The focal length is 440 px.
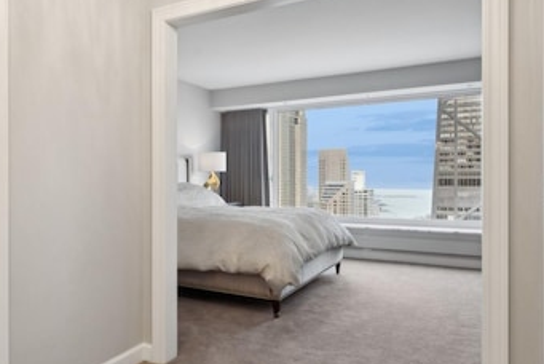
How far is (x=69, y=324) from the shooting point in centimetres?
207

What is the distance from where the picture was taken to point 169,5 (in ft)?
8.50

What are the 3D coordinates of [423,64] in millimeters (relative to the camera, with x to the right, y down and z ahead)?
(1850, -1497, 6212)

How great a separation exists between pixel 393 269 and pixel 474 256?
3.05ft

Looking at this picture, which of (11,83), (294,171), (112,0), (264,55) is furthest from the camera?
(294,171)

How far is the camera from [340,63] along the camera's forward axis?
594 cm

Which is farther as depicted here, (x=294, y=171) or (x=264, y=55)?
(x=294, y=171)

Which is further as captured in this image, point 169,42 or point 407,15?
point 407,15

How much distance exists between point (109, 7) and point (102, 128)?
2.26 feet

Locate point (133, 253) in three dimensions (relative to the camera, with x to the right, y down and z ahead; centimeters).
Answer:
(-85, 43, 255)

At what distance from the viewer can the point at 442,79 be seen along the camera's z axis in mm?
6131

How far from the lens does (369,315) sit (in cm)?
389

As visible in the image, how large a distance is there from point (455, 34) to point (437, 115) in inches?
75.7

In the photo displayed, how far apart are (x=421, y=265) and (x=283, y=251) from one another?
3.13 metres

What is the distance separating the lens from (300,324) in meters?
3.52

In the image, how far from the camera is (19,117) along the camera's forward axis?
1799 mm

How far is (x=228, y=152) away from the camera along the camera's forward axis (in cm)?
751

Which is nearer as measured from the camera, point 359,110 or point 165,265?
point 165,265

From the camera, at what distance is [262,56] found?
5.49m

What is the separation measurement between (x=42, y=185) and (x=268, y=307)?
97.4 inches

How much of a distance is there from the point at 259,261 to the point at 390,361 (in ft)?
3.91

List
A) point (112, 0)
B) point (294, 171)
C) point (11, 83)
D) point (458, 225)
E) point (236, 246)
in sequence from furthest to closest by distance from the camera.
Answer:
1. point (294, 171)
2. point (458, 225)
3. point (236, 246)
4. point (112, 0)
5. point (11, 83)

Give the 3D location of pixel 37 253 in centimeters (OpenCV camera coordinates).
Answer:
(-111, 34, 189)
